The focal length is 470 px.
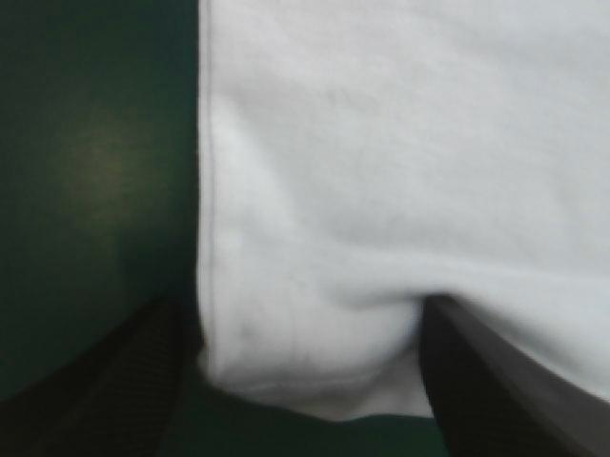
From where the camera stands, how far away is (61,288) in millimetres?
118

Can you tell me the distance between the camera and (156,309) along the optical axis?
0.105 meters

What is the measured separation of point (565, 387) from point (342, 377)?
0.057 metres

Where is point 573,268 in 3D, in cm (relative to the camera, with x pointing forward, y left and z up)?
(12.3, -7.0, -1.6)

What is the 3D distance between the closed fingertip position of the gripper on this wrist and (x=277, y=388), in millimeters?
17

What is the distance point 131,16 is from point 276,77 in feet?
0.113

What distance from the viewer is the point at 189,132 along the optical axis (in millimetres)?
111

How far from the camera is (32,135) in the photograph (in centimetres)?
10.9

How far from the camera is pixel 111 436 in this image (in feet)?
0.260

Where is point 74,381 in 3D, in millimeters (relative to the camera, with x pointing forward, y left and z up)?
(79, 37, -29)

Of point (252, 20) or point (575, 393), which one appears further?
point (252, 20)

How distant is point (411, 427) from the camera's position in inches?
5.12

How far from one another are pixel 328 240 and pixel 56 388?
64 mm

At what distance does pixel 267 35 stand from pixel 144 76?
0.097 feet

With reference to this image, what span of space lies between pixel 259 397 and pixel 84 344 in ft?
0.156

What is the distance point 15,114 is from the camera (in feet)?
0.353

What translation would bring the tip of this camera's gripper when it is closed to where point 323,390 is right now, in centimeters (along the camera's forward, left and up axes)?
(0.3, -0.4, -1.7)

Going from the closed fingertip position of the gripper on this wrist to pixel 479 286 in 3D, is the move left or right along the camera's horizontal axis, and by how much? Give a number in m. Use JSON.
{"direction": "right", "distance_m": 0.044}

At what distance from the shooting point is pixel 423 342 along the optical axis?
11.8 cm

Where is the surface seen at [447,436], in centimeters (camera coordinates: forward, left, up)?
(10.4, -3.2, -5.1)

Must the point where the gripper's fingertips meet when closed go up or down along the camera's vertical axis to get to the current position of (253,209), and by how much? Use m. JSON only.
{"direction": "up", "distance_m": 0.030}

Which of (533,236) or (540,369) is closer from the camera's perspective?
(540,369)

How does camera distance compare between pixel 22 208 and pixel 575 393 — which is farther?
pixel 22 208

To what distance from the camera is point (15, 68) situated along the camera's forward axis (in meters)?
0.107

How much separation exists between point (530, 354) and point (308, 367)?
0.196 feet
